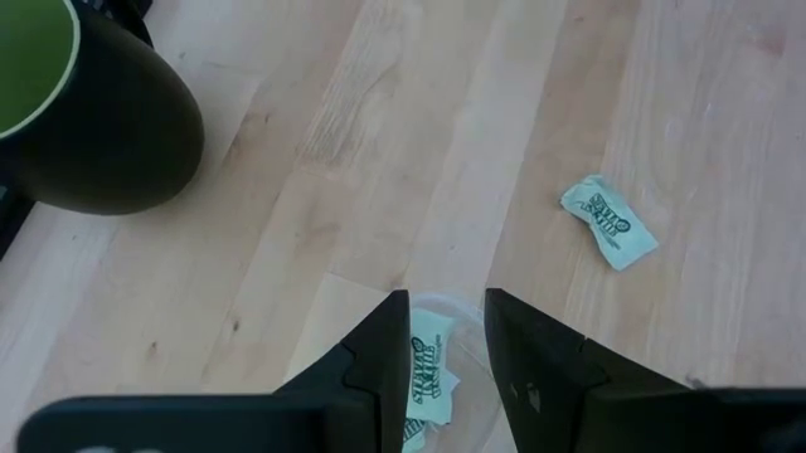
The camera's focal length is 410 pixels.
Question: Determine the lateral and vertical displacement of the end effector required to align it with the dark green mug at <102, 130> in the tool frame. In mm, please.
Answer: left: 151 mm, up: 35 mm

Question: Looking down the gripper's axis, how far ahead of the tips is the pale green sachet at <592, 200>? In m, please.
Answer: roughly 0.141 m

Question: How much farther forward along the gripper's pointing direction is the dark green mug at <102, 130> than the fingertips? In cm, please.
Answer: roughly 9.5 cm

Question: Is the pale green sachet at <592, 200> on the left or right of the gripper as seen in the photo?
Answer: right

